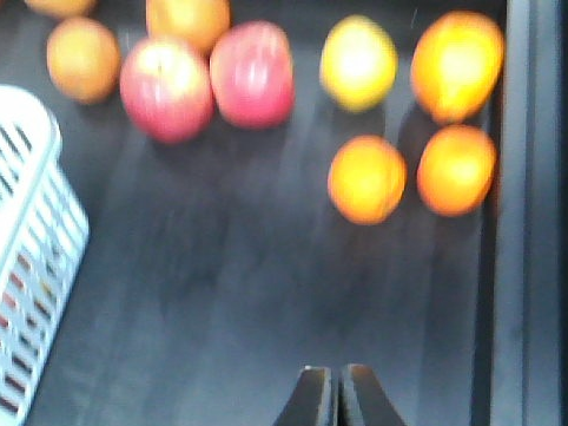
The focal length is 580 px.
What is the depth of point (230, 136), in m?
0.65
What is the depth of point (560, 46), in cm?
62.0
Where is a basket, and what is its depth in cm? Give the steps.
Location: (21, 218)
Opposite edges: (22, 90), (22, 423)
Size in the image = 423 - 90 = 333 px
Real size ≈ 27.2 cm
Depth = focal length · real size / size in the image = 580 · 27.2 / 333 = 47.4 cm
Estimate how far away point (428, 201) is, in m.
0.58
